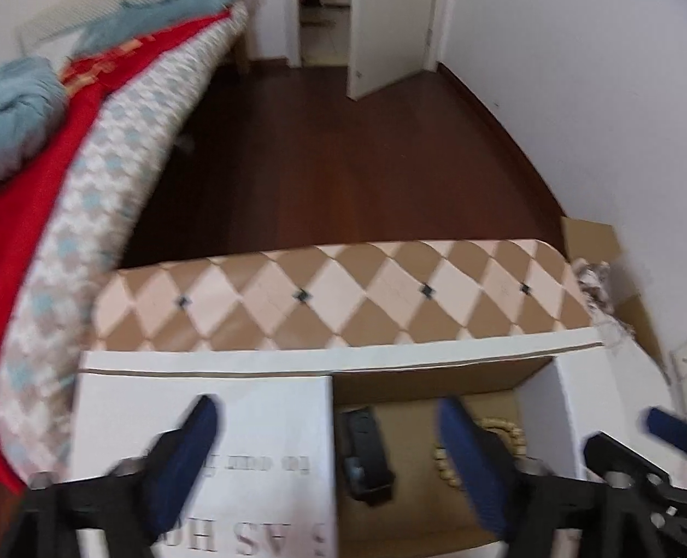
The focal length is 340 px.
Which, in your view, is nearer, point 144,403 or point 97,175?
point 144,403

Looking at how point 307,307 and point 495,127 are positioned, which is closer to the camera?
point 307,307

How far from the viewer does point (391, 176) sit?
1150 mm

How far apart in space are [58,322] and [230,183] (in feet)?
2.95

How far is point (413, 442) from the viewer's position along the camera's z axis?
243 millimetres

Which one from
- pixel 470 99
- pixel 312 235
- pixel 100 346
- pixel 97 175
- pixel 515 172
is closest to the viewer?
pixel 100 346

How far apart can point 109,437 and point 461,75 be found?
6.946ft

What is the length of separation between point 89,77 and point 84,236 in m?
0.94

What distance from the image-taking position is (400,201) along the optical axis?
107.6 centimetres

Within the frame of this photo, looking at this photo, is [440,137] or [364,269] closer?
[364,269]

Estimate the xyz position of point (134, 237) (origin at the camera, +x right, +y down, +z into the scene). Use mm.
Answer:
(-683, -150, 944)

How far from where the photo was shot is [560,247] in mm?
1021

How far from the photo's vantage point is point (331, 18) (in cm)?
283.6

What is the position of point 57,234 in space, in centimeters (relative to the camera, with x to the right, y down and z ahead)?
(-38.8, -7.2, 33.3)

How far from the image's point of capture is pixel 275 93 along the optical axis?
5.059 feet

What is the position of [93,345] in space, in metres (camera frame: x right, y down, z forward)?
(-0.259, 0.064, 0.272)

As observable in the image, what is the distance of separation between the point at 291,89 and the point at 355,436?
5.867 feet

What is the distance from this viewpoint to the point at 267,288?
0.32m

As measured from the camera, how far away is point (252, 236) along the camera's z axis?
37.72 inches

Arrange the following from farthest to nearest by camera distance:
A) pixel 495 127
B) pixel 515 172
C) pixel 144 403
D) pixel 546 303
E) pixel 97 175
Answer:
pixel 495 127 → pixel 515 172 → pixel 97 175 → pixel 546 303 → pixel 144 403

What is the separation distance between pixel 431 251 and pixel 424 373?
0.579 ft

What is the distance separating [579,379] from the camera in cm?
27.7

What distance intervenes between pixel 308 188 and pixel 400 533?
1031 millimetres
